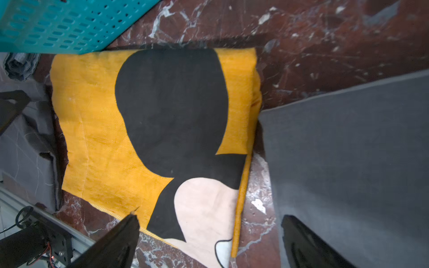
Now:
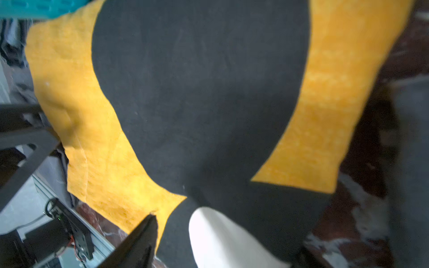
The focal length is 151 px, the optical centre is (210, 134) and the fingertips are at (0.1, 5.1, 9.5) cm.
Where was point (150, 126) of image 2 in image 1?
[151, 131]
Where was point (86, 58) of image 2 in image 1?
[110, 86]
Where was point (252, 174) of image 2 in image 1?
[215, 151]
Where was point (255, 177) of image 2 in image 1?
[217, 152]
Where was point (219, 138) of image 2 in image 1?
[197, 139]
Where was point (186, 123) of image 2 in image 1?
[176, 129]
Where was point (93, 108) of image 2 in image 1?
[106, 118]
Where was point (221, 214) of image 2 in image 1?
[201, 178]
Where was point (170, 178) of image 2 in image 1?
[162, 166]
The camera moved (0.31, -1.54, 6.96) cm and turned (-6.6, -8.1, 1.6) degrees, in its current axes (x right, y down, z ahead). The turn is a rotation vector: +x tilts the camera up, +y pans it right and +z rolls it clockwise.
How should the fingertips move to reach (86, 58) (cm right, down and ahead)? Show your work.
Match in image 1: (110, 86)
Lens distortion: small
Without the rotation = (110, 86) rotated by (6.6, 8.1, -1.6) degrees = (133, 73)
Disparity in x = 133 - 86 = 47 px
Pixels from centre = 133 - 210 = -77 px
Depth = (focal length * move right - pixels from centre * move ahead) / disparity = (151 * 0.31 - (-77) * 6.96) / 47 = (46.81 - (-535.92)) / 47 = 582.73 / 47 = 12.4 cm
Right of the camera: about -10.2 cm
Down from the camera: about -5.9 cm
From the fingertips = (right, down, depth) - fingertips = (-10.2, -5.9, 12.4) - (0.1, 5.1, 9.5) = (-10.3, -11.0, 2.9) cm
Between the fingers? no
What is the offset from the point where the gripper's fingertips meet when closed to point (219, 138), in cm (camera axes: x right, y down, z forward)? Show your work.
Match in image 1: (197, 139)
Lens distortion: small
Without the rotation = (197, 139) rotated by (6.6, 8.1, -1.6) degrees = (218, 122)
Disparity in y = 122 - 138 = -16 px
Pixels from centre = 122 - 134 = -12 px
Depth = (focal length * move down - pixels from centre * move ahead) / disparity = (151 * (-1.54) - (-12) * 6.96) / (-16) = (-232.54 - (-83.52)) / (-16) = -149.02 / (-16) = 9.3 cm
Right of the camera = (x - centre x) * depth / focal length = (219 - 210) * 9.3 / 151 = 0.6 cm
Down from the camera = (y - centre y) * depth / focal length = (138 - 134) * 9.3 / 151 = 0.2 cm
From the fingertips = (right, down, depth) - fingertips = (0.6, 0.2, 9.3) - (0.1, 5.1, 9.5) = (0.5, -4.9, -0.2) cm
Between the fingers? no
